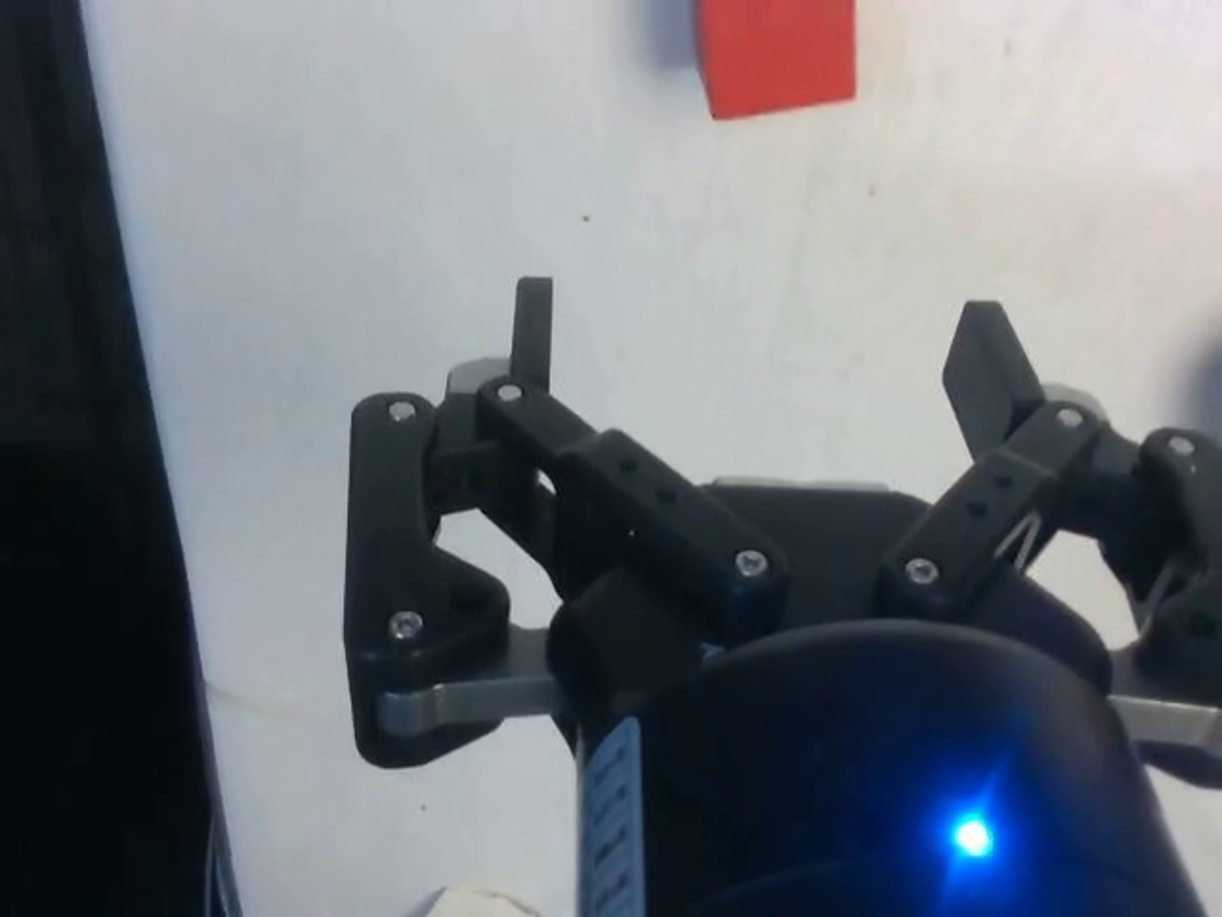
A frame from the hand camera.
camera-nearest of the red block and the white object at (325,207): the red block
